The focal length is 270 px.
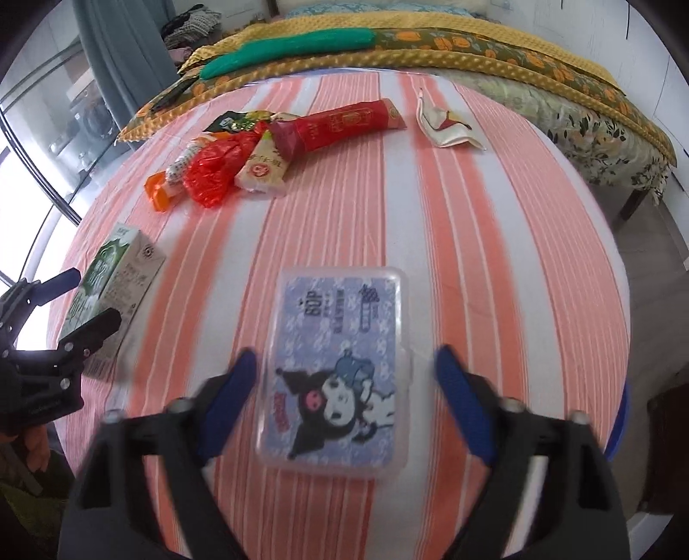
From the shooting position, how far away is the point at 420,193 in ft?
0.590

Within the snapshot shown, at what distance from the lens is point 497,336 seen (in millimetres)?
127

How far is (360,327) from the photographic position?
0.105 meters

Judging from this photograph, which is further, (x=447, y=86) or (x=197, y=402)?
(x=447, y=86)

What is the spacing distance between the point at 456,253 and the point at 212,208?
19.2cm

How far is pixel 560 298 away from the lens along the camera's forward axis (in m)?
0.131

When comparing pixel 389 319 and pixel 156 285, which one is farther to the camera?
pixel 156 285

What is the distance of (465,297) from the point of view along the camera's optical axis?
0.460 ft

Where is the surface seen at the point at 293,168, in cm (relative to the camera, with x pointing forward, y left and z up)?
(20.8, 4.3, 9.9)

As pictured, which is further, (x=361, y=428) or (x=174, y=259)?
(x=174, y=259)

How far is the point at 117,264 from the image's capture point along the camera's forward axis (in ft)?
0.440

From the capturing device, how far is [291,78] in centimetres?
32.8

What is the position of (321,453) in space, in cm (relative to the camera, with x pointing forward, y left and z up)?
(8.3, 0.8, -6.2)

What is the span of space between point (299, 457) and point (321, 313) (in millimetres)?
60

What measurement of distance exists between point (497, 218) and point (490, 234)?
0.019m

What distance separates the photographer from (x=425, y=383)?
122 millimetres

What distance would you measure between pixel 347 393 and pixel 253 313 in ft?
0.268
